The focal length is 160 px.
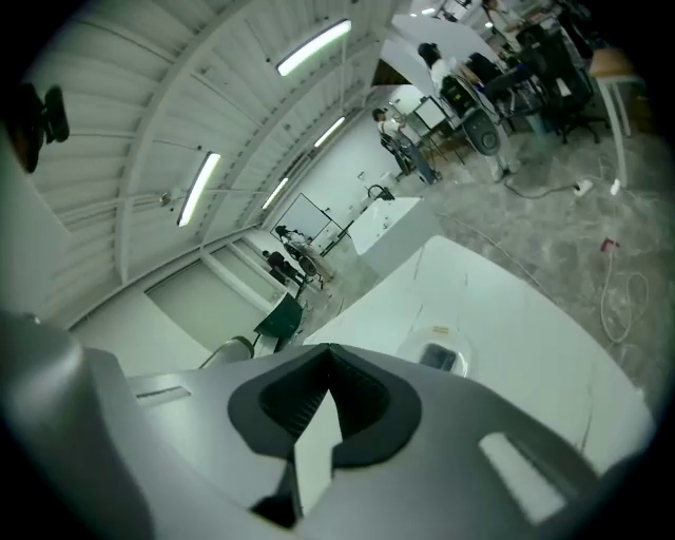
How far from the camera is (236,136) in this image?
2016 mm

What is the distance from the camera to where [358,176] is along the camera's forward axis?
16.052 feet

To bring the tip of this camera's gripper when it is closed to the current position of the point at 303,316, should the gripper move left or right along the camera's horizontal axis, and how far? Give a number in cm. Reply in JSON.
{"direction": "left", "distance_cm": 71.5}

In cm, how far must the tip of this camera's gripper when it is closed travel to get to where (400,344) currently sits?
34.3

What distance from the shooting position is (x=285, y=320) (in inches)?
132.02

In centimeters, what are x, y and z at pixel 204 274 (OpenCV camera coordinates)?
(-322.4, 20.1, 333.0)

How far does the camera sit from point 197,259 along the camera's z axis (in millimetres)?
3388

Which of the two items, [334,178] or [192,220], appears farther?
[334,178]

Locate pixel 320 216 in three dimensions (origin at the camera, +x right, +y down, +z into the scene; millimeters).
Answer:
(-333, -1199, 3724)

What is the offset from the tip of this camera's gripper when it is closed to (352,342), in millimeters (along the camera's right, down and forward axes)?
(70, 202, 400)

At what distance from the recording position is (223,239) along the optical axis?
14.074 feet

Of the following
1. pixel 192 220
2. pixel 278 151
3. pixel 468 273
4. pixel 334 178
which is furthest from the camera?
pixel 334 178

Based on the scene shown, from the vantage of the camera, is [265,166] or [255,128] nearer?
[255,128]

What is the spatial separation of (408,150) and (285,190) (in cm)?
400.3

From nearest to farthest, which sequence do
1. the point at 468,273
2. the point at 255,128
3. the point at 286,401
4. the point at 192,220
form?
the point at 286,401 → the point at 468,273 → the point at 255,128 → the point at 192,220

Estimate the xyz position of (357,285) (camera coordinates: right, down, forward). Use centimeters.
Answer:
(38.9, 31.6, 267.6)

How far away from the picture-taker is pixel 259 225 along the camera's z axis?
17.918ft

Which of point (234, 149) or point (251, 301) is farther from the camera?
point (251, 301)

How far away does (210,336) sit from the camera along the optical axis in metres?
2.61

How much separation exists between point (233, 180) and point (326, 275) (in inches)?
115.64

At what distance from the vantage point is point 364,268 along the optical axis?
2892 mm

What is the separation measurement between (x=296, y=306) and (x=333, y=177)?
4.19 meters

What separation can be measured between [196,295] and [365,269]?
3671 millimetres

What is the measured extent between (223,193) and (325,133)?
136.89 inches

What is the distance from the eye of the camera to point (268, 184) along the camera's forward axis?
14.530 ft

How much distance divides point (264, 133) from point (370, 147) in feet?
11.64

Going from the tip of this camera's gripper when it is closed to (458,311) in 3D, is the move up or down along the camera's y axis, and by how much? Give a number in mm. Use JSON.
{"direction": "down", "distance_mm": 47}
